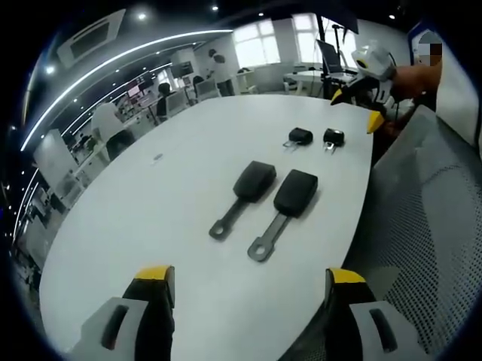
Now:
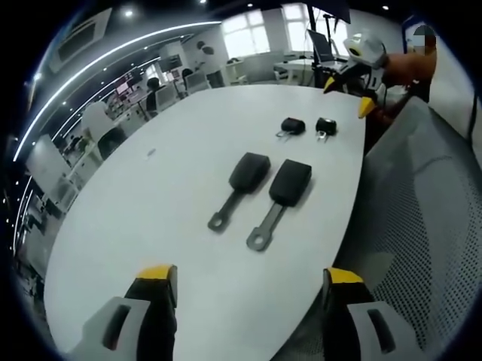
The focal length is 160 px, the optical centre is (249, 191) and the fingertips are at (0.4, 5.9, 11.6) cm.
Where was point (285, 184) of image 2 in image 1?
[290, 194]
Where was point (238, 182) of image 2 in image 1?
[242, 190]
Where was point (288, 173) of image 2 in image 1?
[293, 183]
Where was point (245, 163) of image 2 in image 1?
[251, 172]
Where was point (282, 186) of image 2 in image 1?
[287, 196]
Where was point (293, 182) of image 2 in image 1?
[298, 193]
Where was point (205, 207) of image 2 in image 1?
[207, 214]
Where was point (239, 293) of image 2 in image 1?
[237, 303]
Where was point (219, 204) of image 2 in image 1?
[222, 212]
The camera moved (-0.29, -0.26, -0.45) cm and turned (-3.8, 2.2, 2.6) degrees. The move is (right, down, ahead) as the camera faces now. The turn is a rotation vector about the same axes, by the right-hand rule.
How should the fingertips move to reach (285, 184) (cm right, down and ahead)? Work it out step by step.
Same point in image 1: (290, 194)
Lens distortion: small
Corrected for the turn = (290, 194) rotated by (3.8, -2.2, -2.6) degrees = (283, 182)
Parallax in x = 283 - 285 = -2 px, too small to triangulate
Depth ≈ 24.0 cm
Right of the camera ≈ 5.6 cm
Down from the camera ≈ -1.1 cm
From the fingertips = (right, down, depth) - fingertips = (5.6, -1.1, 24.0) - (0.4, 5.9, 11.6) = (5.2, -7.0, 12.4) cm
Between the fingers? no
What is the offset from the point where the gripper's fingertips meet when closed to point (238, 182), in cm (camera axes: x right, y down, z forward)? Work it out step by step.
Same point in image 1: (242, 190)
Lens distortion: small
Corrected for the turn = (242, 190) rotated by (3.8, -2.2, -2.6) degrees = (236, 180)
Parallax in x = 236 - 238 = -2 px, too small to triangulate
Depth ≈ 26.5 cm
Right of the camera = (x - centre x) × depth / focal length = (238 - 249) × 26.5 / 160 = -1.8 cm
Down from the camera = (y - centre y) × depth / focal length = (182 - 191) × 26.5 / 160 = -1.5 cm
From the fingertips = (right, down, depth) - fingertips = (-1.8, -1.5, 26.5) - (0.4, 5.9, 11.6) = (-2.2, -7.4, 14.9) cm
Between the fingers? no
